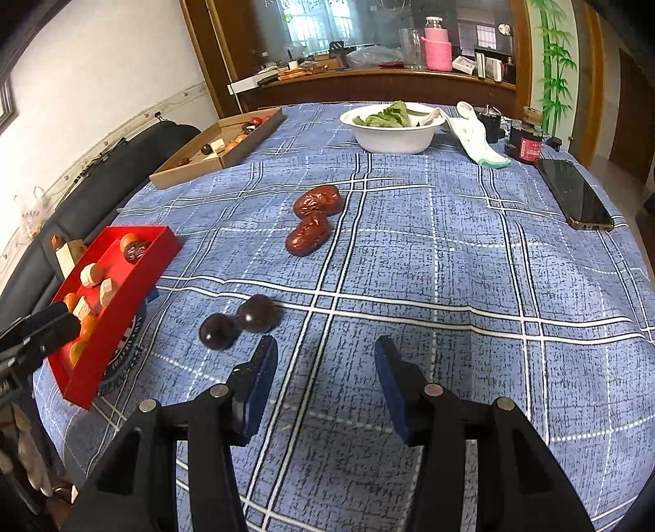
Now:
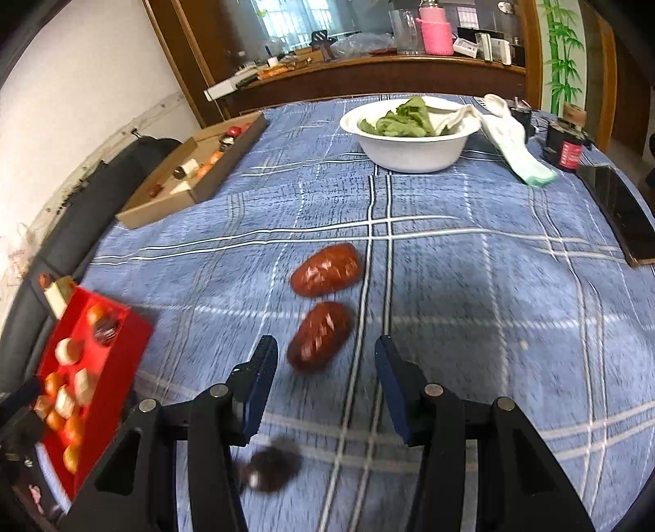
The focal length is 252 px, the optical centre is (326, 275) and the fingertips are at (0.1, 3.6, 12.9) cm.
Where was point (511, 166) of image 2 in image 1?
[467, 153]
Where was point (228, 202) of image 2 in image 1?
[250, 168]
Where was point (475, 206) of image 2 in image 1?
[432, 177]
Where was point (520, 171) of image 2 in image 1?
[473, 156]
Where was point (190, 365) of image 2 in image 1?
[209, 262]
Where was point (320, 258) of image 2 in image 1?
[315, 191]
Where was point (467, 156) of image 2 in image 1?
[437, 148]
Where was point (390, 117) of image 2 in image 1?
[377, 115]
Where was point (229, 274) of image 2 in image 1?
[248, 209]
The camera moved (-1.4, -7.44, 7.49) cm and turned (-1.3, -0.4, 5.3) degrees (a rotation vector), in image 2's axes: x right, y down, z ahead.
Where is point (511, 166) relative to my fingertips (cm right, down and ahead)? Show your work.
Same point in image 1: (467, 153)
Lens distortion: too large to triangulate
Depth ~ 18.3 cm
Right of the camera ~ 18.4 cm
Down from the camera ~ -10.9 cm
From the fingertips = (right, down, depth) - fingertips = (18.4, -10.9, 18.3) - (0.1, 3.6, 12.9) = (18.3, -14.5, 5.4) cm
Would closing now pinch that exact spot? no
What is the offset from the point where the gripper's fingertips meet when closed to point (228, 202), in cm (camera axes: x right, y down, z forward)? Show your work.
Same point in image 1: (250, 168)
Lens distortion: too large to triangulate
Depth ~ 26.4 cm
Right of the camera ~ -11.3 cm
Down from the camera ~ -8.3 cm
From the fingertips = (right, down, depth) - fingertips = (-11.3, -8.3, 26.4) - (0.1, 3.6, 12.9) = (-11.4, -11.9, 13.5) cm
Would closing now pinch that exact spot? no
